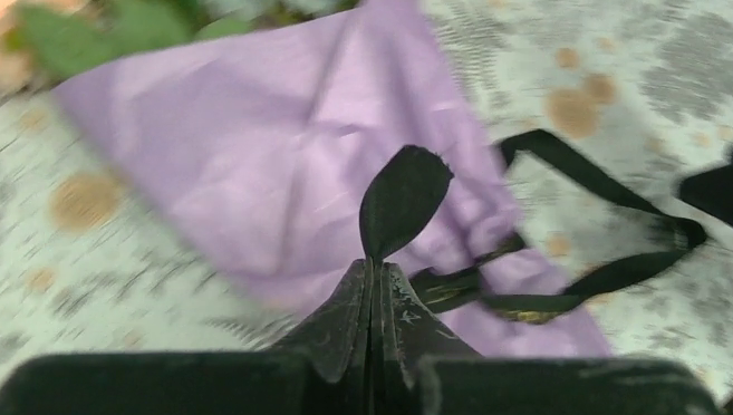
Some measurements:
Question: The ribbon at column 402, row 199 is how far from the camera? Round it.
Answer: 14 centimetres

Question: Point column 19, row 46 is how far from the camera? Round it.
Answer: 29 centimetres

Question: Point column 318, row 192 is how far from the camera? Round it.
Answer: 29 centimetres

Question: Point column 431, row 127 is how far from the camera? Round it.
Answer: 30 centimetres

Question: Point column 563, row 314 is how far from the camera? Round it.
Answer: 27 centimetres

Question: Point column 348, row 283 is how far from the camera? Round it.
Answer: 12 centimetres

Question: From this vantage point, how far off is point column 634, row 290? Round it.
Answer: 34 centimetres

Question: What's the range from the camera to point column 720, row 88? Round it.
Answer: 42 centimetres

